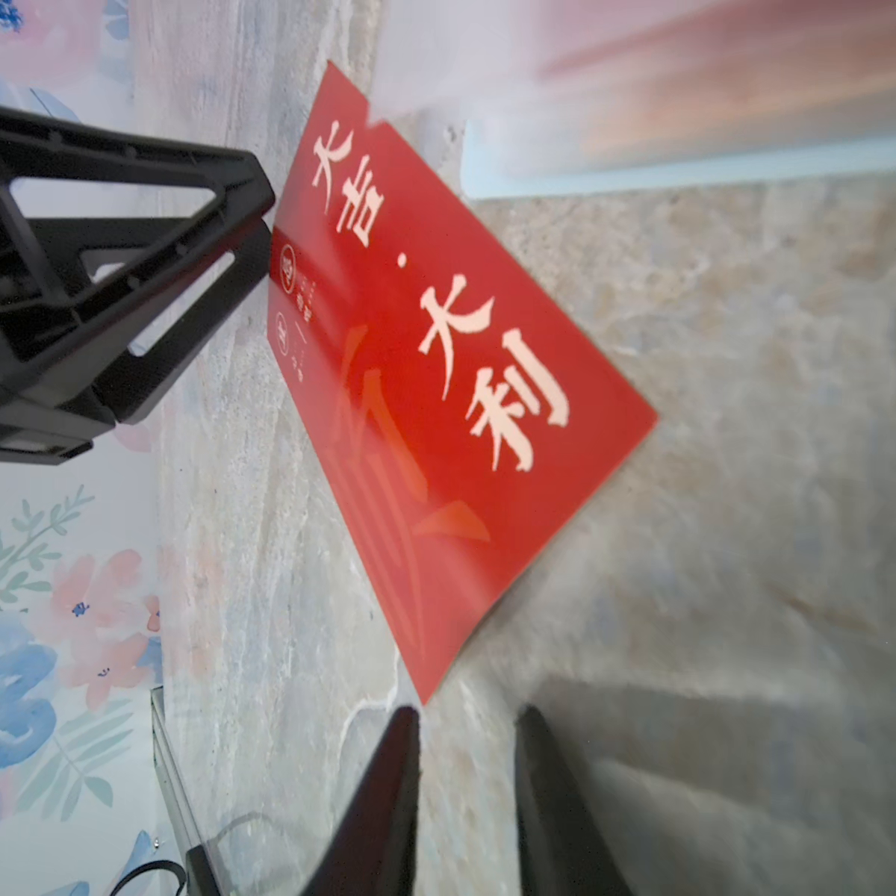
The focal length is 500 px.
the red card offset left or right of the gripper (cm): 0.2 to the left
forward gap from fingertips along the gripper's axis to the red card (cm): 3.6
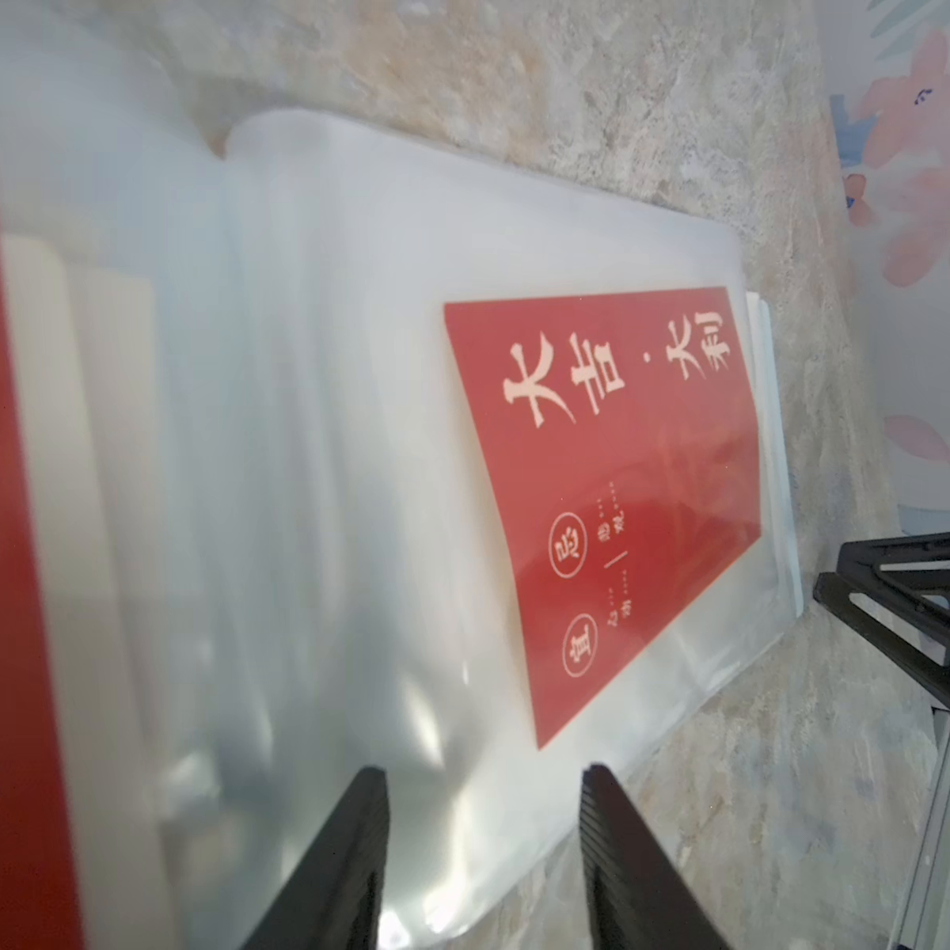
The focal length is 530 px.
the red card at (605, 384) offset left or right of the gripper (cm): 3.2 to the right
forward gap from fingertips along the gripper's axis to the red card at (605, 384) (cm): 7.7
